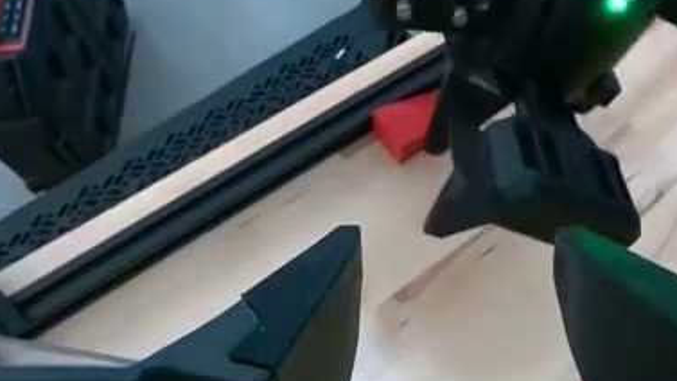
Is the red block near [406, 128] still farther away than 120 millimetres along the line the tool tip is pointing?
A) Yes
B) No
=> A)
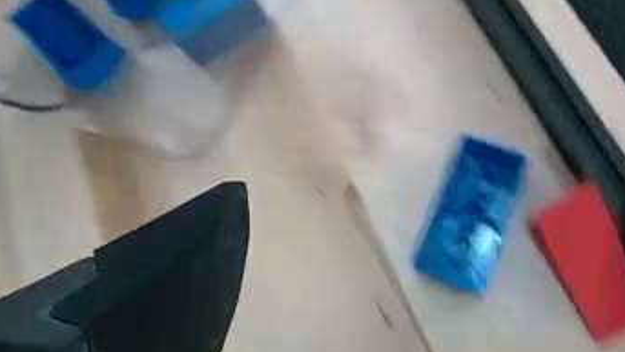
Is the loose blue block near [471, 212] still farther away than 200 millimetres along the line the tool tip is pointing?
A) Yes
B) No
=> B)
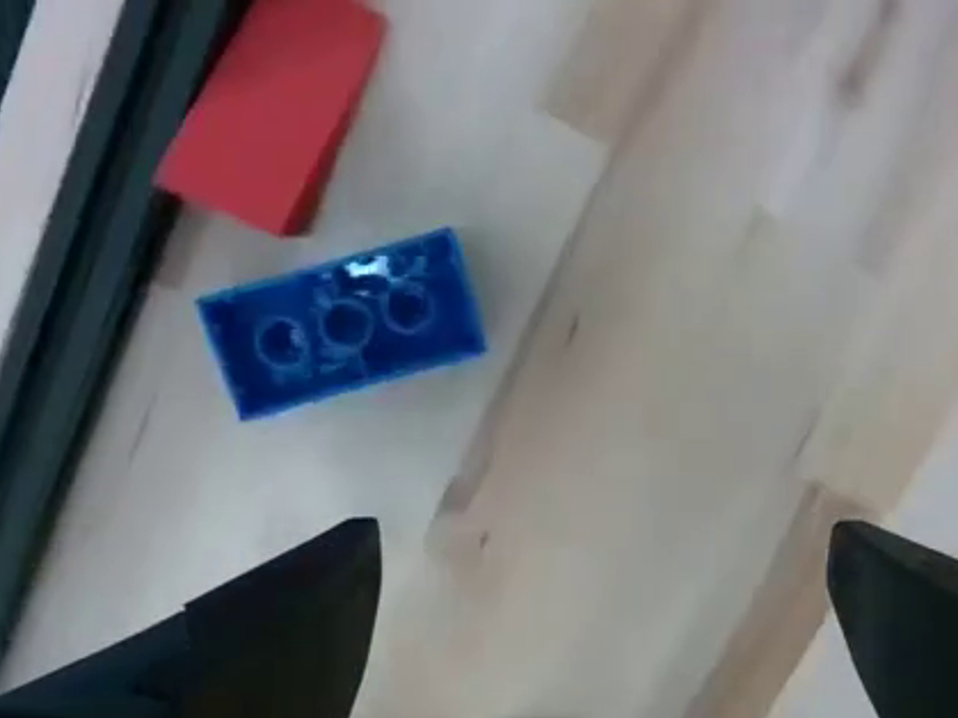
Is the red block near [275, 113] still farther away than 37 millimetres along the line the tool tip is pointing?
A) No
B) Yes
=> B)
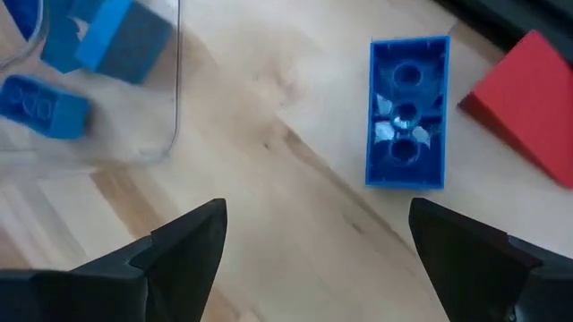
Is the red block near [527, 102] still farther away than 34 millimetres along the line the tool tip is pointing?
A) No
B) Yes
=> A)
